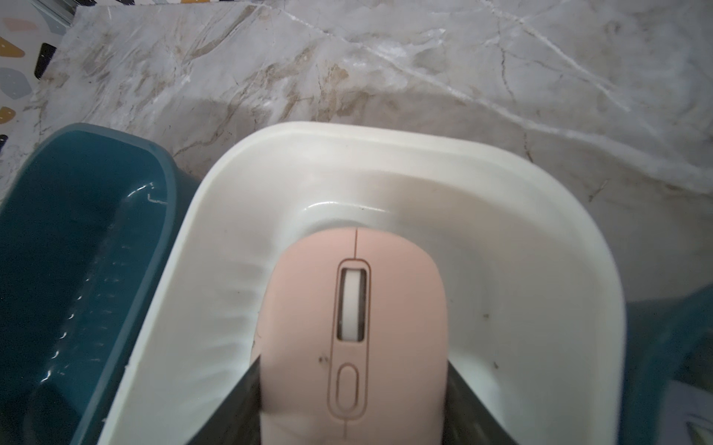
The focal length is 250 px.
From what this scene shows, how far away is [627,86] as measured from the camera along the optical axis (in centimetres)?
13.6

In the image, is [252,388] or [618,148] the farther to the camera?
[618,148]

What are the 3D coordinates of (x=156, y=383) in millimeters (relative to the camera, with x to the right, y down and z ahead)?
(-87, 68, 111)

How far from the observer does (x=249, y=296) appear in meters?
0.151

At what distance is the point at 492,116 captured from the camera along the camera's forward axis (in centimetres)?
15.4

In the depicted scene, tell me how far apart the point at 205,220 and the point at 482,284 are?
141 millimetres

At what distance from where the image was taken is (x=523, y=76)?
0.506 ft

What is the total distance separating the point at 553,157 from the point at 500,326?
0.303 ft

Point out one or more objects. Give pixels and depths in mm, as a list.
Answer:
- pale pink oval plastic mouse (355, 327): 72 mm

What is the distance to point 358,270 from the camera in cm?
7.7

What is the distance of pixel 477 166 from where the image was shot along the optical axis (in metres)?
0.092

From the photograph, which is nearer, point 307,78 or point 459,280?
point 459,280

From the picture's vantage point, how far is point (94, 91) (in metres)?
0.298

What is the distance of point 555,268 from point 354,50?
0.631 ft

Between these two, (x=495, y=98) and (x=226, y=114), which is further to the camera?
(x=226, y=114)

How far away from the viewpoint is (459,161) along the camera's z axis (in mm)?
95

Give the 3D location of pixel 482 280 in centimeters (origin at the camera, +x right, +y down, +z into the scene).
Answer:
(6.9, 2.9, 13.0)

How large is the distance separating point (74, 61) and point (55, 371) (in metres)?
0.360
